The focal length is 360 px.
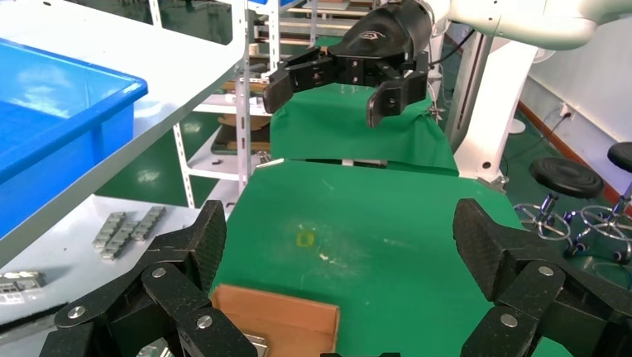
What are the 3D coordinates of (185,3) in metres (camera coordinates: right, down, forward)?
(-1.986, -2.667, 5.499)

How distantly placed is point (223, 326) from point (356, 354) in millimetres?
452

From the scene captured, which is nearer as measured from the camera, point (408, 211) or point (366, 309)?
point (366, 309)

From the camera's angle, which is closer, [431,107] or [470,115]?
[431,107]

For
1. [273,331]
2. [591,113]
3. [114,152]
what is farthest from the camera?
[591,113]

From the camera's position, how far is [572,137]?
2952mm

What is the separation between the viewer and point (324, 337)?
49.8 centimetres

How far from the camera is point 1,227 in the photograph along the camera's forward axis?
0.25 m

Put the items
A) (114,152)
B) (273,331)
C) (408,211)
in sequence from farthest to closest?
(408,211) → (273,331) → (114,152)

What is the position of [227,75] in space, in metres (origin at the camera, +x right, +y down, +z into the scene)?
(-0.152, -0.176, 0.618)

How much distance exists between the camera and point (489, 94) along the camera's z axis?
5.856 feet

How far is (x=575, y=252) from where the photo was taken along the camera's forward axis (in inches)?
76.95

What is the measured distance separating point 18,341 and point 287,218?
0.50 m

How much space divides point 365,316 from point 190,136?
2.60 m

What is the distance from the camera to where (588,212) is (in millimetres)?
2162

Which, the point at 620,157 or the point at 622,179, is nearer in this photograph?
the point at 620,157

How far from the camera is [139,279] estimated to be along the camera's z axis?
0.11m

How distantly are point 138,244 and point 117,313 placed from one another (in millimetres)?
787

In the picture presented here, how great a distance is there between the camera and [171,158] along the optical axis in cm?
256.0

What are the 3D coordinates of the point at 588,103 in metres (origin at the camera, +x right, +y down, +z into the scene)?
(2.139, -0.588, 2.826)

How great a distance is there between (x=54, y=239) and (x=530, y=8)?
3.337ft

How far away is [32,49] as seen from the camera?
0.38 meters
